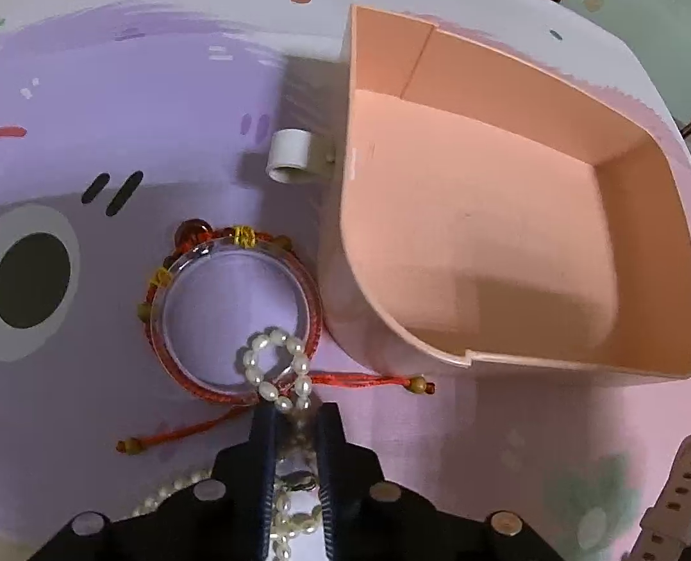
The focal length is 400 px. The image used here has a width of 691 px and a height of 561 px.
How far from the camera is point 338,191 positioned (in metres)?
0.102

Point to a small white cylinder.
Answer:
(291, 155)

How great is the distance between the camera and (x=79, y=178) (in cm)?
13.5

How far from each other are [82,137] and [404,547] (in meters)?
0.191

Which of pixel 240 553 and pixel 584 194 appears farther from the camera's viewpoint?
pixel 584 194

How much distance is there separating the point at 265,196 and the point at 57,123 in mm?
114

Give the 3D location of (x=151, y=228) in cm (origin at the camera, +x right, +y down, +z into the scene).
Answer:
(-7.2, -2.1, 13.5)

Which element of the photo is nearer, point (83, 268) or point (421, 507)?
point (421, 507)

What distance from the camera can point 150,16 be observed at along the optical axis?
0.173 m

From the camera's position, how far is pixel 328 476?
0.274 feet

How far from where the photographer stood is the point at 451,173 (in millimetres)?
165

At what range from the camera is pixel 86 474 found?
10.3 cm

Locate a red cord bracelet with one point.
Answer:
(227, 306)

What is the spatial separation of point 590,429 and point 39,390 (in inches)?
9.08

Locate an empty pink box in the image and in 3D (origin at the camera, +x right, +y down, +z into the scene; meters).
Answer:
[516, 242], at (0.076, -0.018, 0.162)

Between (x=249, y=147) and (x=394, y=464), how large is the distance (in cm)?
13.4

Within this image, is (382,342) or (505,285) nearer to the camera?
(382,342)

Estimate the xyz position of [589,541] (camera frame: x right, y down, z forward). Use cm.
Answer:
(12.3, 11.7, 13.1)

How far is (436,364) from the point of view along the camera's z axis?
0.328 feet

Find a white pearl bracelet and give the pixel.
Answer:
[275,364]

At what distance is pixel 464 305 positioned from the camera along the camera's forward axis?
0.148 metres
